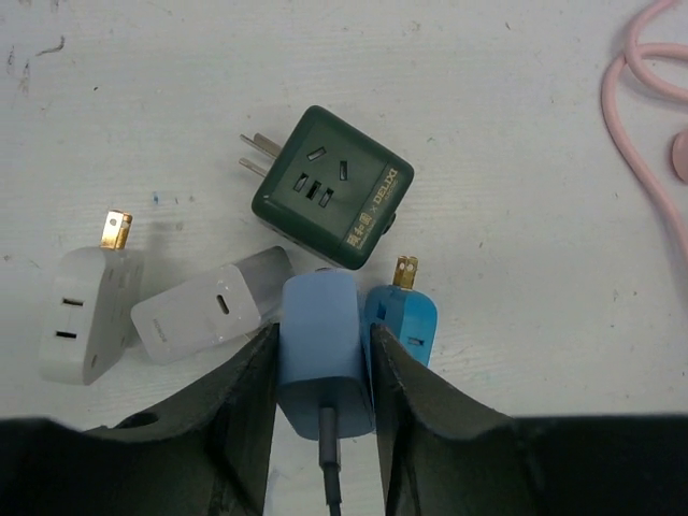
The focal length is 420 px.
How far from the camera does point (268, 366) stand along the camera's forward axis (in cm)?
11.5

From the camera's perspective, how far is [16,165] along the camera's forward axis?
210 millimetres

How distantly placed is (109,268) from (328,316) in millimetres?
97

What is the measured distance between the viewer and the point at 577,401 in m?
0.269

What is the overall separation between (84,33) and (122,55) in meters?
0.020

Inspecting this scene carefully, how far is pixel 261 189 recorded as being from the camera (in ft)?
0.579

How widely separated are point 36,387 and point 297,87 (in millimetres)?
210

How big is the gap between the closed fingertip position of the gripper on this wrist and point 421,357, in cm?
6.3

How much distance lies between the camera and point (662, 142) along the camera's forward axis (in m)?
0.278

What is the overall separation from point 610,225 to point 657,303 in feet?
0.211

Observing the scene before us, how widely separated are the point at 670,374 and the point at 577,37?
0.233 m

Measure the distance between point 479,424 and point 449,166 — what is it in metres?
0.207

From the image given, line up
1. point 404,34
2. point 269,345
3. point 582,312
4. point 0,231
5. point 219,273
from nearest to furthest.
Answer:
point 269,345
point 219,273
point 0,231
point 404,34
point 582,312

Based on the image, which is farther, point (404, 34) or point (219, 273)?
point (404, 34)

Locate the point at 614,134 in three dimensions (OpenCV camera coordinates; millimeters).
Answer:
(170, -82, 267)

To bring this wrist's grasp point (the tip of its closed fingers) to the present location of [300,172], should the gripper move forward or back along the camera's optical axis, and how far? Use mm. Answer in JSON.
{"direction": "forward", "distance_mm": 30}

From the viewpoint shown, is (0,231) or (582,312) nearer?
(0,231)

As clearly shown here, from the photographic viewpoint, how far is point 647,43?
10.68 inches

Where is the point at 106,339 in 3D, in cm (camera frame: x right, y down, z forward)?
(-10.3, 3.3, 17.6)

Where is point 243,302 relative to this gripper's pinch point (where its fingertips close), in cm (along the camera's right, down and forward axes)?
(-3.4, -0.8, 1.5)

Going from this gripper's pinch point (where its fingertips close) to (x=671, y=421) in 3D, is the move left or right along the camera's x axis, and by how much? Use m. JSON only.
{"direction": "right", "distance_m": 0.035}

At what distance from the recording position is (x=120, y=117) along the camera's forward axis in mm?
219

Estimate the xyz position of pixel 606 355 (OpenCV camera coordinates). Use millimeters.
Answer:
(168, 62, 272)

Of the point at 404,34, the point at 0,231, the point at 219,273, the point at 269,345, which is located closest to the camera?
the point at 269,345

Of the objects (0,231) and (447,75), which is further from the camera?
(447,75)

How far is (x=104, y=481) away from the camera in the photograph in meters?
0.043

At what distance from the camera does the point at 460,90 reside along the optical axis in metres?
0.252
